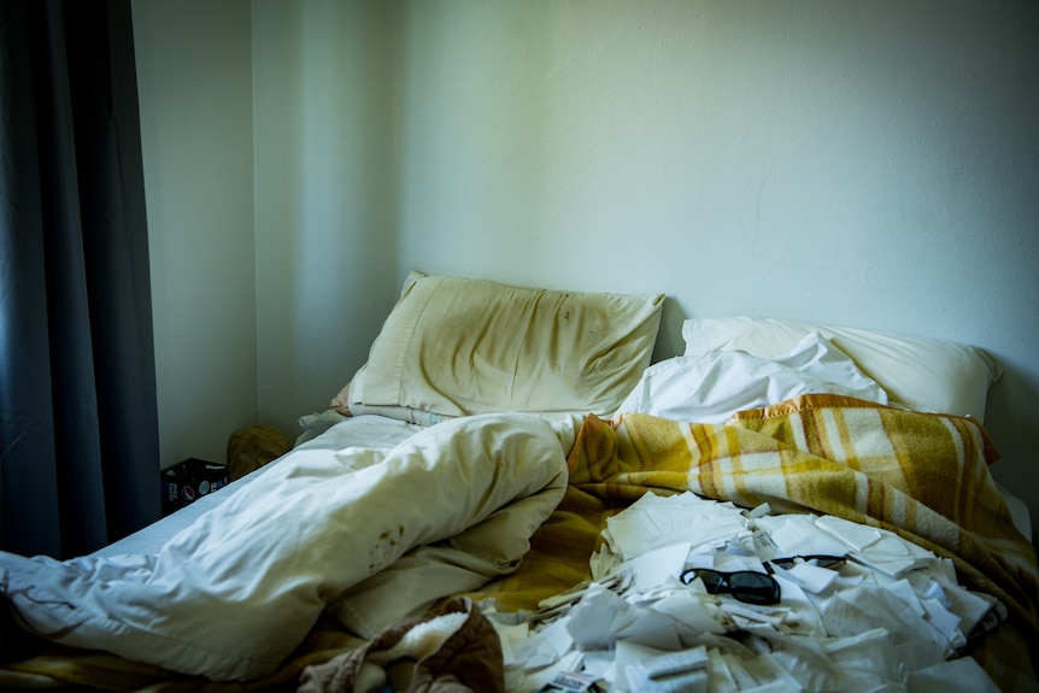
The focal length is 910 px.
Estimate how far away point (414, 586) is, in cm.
121.4
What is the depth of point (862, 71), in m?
1.833
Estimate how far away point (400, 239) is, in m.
2.253
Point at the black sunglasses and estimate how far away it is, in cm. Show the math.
Position in the image: (738, 585)
Edges: (682, 573), (779, 593)
Apparent size = √((779 - 682)² + (593 - 573)²) = 99 px
Real size ≈ 13.2 cm
Depth = focal length · real size / apparent size = 910 · 13.2 / 99 = 121.3 cm
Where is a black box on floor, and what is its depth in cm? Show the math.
Position in the image: (191, 482)
Edges: (163, 495), (227, 465)
Apparent size = √((227 - 163)² + (495 - 465)²) = 71 px
Real size ≈ 15.8 cm
Depth = focal length · real size / apparent size = 910 · 15.8 / 71 = 202.5 cm
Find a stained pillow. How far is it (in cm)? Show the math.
Position in the image: (503, 350)
Edges: (336, 395), (655, 338)
Apparent size = √((655 - 336)² + (395 - 338)²) = 324 px
Real size ≈ 70.1 cm
Depth = focal length · real size / apparent size = 910 · 70.1 / 324 = 196.9 cm
